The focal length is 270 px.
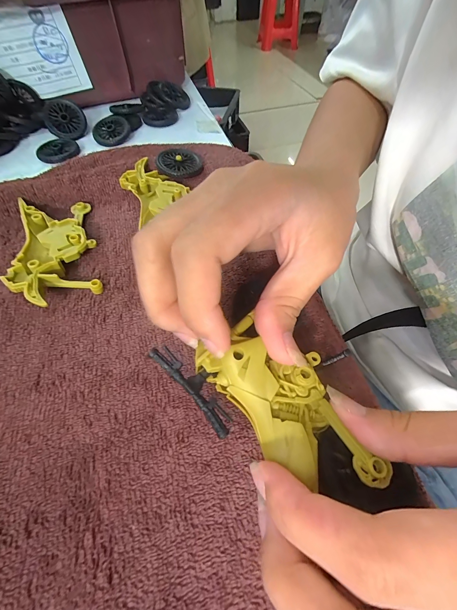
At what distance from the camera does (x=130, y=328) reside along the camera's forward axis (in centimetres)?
15.5

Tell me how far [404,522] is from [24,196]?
0.918 ft

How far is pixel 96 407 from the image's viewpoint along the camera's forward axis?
131 millimetres

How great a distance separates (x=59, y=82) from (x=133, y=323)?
0.315 meters

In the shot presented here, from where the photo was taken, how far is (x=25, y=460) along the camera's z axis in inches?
4.70

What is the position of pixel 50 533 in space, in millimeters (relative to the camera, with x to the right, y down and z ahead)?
(-70, 90, 106)

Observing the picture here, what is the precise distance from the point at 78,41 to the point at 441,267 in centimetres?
40.7

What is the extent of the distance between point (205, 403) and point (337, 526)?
0.207ft

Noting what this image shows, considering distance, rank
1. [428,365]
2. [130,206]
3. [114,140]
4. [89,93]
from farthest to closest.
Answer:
[89,93] → [114,140] → [428,365] → [130,206]

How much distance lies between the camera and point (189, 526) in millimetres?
106

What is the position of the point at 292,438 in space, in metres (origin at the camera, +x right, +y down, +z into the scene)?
(0.024, 0.051, 0.102)

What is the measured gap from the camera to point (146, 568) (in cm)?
10.0

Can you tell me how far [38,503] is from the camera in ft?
0.364

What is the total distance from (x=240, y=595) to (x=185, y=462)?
47 millimetres

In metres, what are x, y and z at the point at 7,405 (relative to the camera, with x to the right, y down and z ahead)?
(-0.109, 0.049, 0.132)

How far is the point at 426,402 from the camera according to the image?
0.221m

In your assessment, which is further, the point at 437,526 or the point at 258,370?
the point at 258,370

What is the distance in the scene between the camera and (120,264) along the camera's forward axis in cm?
18.3

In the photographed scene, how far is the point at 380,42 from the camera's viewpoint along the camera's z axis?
0.680ft

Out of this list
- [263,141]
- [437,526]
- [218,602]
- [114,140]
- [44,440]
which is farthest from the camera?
[263,141]

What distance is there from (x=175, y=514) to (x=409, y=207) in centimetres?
23.7

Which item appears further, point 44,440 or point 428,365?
point 428,365
